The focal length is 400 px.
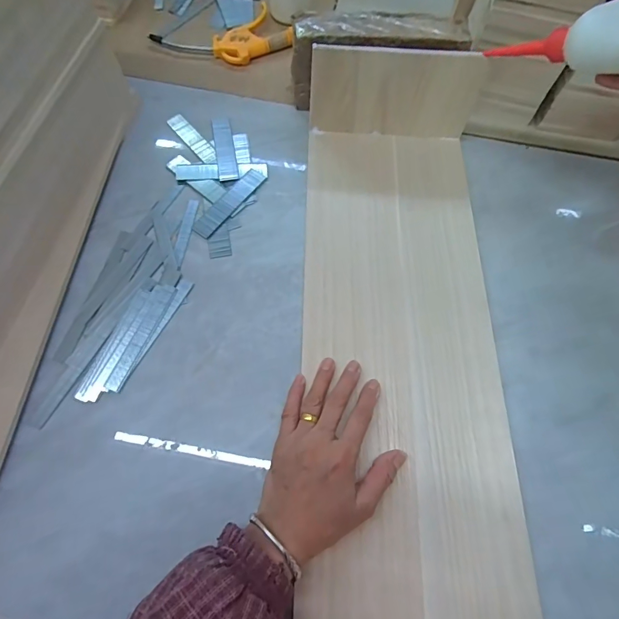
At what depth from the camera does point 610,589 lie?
1.069 feet

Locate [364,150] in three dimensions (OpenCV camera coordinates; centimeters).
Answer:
(7.0, -20.1, 50.1)

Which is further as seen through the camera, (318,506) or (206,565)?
(318,506)

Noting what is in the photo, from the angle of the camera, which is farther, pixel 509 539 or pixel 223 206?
pixel 223 206

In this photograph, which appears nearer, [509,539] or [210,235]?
[509,539]

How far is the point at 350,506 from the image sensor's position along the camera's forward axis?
313mm

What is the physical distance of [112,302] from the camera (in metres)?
0.411

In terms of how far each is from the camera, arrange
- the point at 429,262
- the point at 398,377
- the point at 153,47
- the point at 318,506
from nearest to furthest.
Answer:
the point at 318,506 < the point at 398,377 < the point at 429,262 < the point at 153,47

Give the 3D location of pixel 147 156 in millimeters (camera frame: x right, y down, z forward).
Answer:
(-198, -188, 488)

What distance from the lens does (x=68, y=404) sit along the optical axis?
1.215ft

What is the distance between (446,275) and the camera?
0.433 metres

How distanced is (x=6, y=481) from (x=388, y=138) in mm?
542

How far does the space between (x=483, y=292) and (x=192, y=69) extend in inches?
19.44

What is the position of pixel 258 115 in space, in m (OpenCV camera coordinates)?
(-0.068, -0.260, 0.533)

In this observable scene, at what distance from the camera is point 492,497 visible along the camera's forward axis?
34.7cm

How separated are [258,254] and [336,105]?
20.5cm

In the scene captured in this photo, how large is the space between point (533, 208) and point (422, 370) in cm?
25.9

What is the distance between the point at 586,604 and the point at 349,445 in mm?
230

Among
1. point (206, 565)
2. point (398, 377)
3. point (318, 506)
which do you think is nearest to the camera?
point (206, 565)

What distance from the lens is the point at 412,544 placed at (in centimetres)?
33.2

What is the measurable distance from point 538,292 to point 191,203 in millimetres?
408

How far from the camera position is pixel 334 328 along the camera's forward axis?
1.334 feet

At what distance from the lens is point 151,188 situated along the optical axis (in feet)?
1.559
